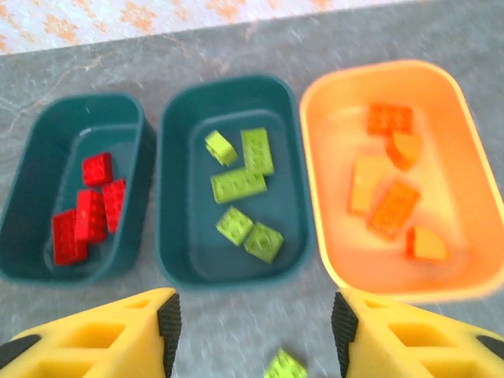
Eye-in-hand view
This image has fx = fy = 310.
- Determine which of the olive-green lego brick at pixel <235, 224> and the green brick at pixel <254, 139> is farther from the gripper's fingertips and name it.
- The green brick.
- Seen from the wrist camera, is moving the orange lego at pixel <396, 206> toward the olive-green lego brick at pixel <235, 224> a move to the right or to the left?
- Left.
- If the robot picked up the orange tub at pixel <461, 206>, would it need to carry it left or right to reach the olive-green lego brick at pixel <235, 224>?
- Left.
